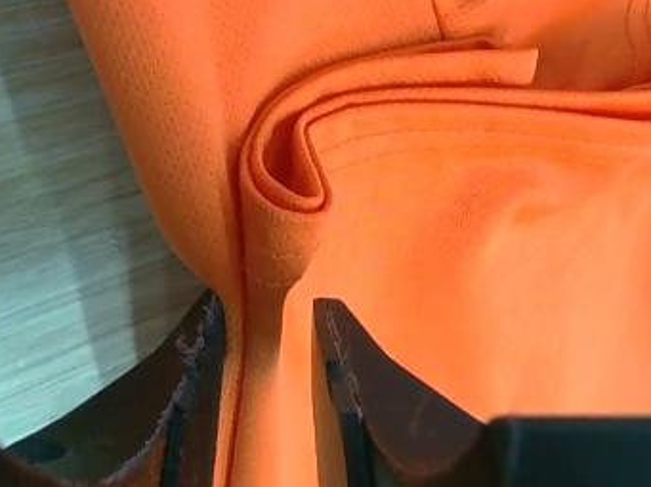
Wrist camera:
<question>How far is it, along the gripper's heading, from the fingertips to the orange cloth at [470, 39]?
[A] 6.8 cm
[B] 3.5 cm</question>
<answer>[A] 6.8 cm</answer>
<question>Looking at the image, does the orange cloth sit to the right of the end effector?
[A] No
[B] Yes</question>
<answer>[B] Yes</answer>
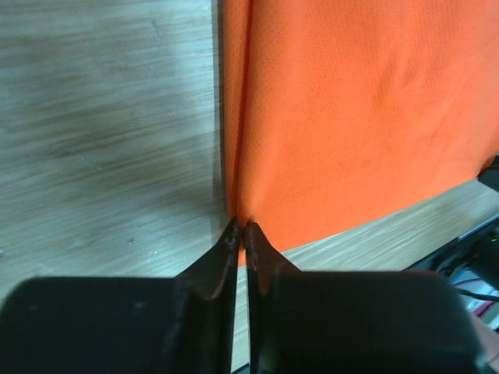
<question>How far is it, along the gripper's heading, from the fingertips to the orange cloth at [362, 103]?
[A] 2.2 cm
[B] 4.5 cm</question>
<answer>[B] 4.5 cm</answer>
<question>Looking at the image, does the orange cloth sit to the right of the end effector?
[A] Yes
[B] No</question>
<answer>[A] Yes</answer>
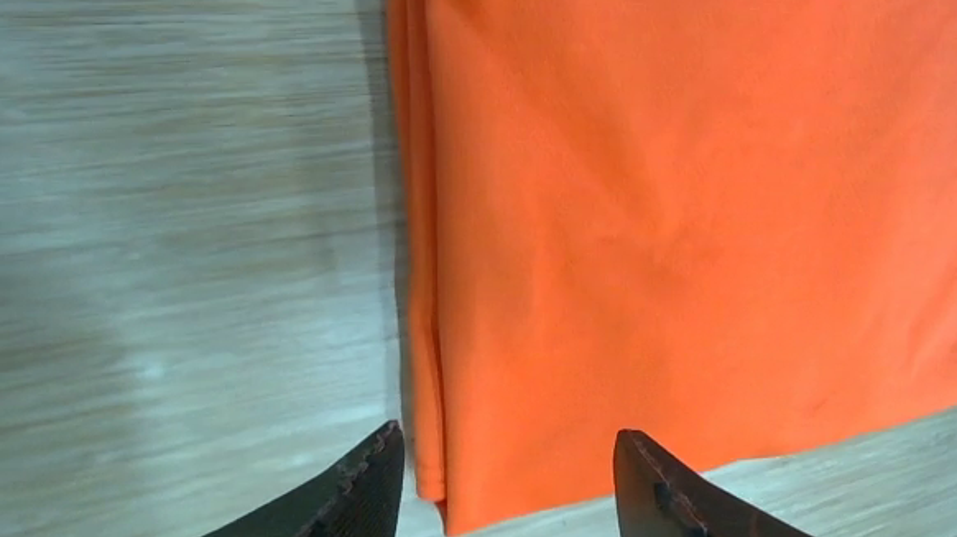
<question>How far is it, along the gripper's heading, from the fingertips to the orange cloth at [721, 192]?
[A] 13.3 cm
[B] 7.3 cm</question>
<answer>[B] 7.3 cm</answer>
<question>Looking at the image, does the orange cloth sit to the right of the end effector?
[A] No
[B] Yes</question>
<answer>[B] Yes</answer>
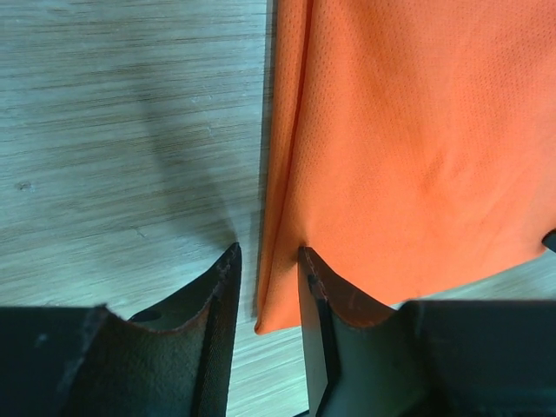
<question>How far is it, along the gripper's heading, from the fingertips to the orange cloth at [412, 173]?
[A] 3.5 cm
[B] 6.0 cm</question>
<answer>[A] 3.5 cm</answer>
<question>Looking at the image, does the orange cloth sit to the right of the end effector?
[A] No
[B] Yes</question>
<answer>[B] Yes</answer>
